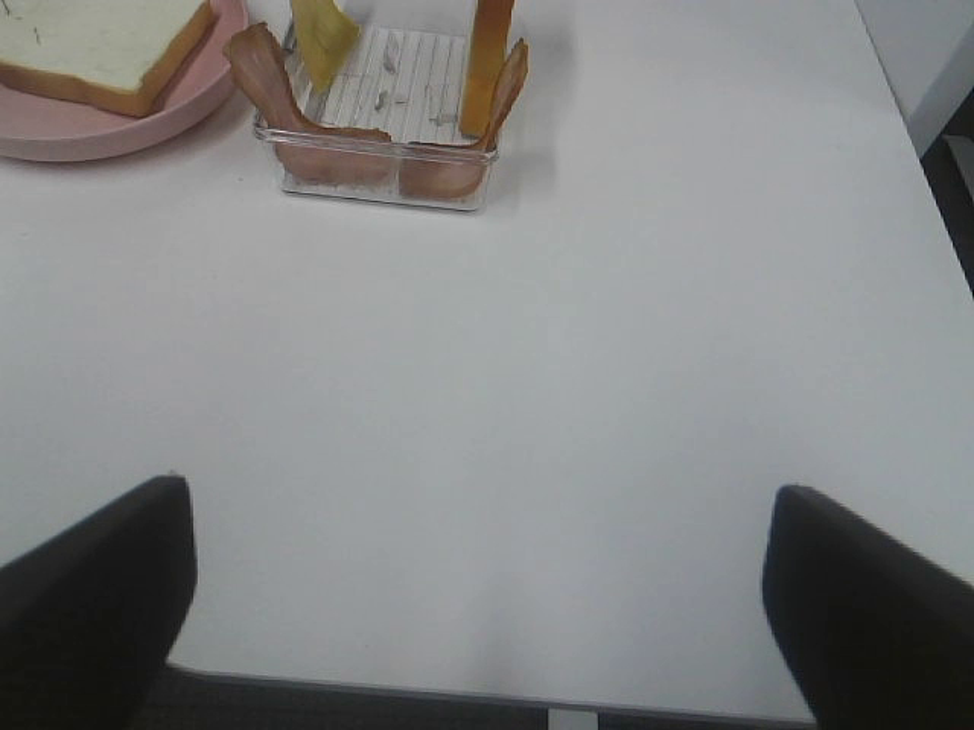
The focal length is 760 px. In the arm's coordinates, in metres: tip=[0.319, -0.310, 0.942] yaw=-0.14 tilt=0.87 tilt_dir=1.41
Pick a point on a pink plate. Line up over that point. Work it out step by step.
Pink plate: pixel (49, 130)
Spot straight below the gripper: (458, 669)
Offset right in the image ≈ -0.242 m
Offset up in the image ≈ 0.292 m
Image right, in the arm's axes = (cos(yaw), sin(yaw)) = (cos(-0.14), sin(-0.14)) = (0.990, -0.140)
Image up, in the arm's axes = (-sin(yaw), cos(yaw)) = (0.140, 0.990)
Move = offset right · image right + offset up · image up = -0.242 · (0.990, -0.140) + 0.292 · (0.140, 0.990) = (-0.199, 0.323) m
Goal = tip + move = (0.319, -0.310) + (-0.199, 0.323) = (0.120, 0.013) m
Length of the move = √((-0.199)² + 0.323²) = 0.379 m
Lined up before the move (within 0.02 m)? 0.379 ≥ 0.02, so no
